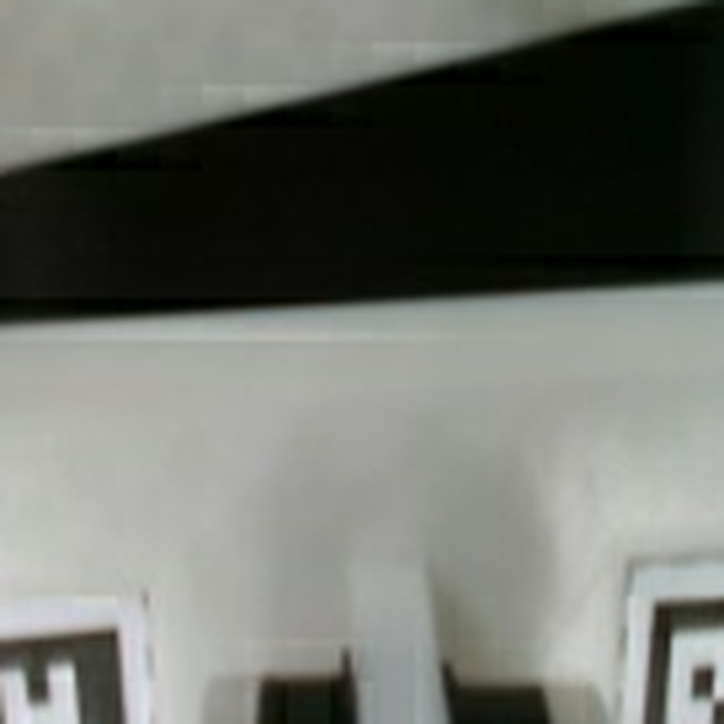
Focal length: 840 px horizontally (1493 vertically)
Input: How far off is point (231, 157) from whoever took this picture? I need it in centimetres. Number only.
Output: 11.4
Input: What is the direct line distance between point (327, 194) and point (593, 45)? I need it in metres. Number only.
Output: 0.038
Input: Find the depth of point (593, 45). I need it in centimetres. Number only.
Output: 11.5
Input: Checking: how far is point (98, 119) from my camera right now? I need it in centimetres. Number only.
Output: 11.2
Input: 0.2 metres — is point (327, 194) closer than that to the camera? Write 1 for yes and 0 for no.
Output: 1
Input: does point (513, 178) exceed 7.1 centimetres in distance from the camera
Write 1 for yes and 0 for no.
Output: 1
